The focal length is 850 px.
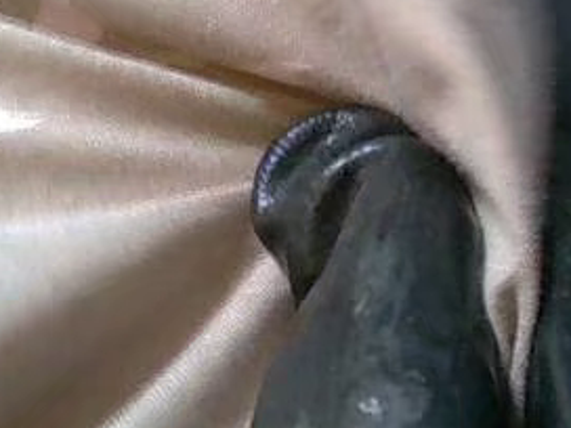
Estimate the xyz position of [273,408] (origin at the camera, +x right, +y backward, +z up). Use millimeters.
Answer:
(-1, -61, -13)

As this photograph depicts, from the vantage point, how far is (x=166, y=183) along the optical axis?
10.0 cm

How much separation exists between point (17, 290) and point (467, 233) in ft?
0.171

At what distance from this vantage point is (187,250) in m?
0.098

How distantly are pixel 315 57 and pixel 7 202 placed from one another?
0.039 m

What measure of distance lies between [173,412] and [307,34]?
0.042 meters

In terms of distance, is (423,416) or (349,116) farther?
(349,116)

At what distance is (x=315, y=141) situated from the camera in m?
0.083

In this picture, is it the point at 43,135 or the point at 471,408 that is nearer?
the point at 471,408

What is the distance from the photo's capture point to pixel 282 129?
94mm

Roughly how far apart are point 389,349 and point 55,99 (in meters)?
0.061

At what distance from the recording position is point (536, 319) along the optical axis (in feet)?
0.198

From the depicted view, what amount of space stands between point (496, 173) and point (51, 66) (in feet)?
0.194

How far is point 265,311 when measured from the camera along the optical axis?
0.094 metres

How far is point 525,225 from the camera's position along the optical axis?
0.214 feet

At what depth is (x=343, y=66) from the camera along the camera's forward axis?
8.9 cm

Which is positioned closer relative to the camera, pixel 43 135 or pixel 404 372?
pixel 404 372

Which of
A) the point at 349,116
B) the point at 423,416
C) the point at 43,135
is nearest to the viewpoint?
the point at 423,416

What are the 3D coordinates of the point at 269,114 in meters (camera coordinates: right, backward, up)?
(-0.002, -0.095, 0.011)

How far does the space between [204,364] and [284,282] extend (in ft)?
0.039

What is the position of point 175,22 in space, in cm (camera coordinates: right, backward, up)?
(-1.3, -9.9, 2.2)

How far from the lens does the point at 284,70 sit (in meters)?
0.094

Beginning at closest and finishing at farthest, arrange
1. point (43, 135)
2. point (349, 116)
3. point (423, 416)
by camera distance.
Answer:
1. point (423, 416)
2. point (349, 116)
3. point (43, 135)
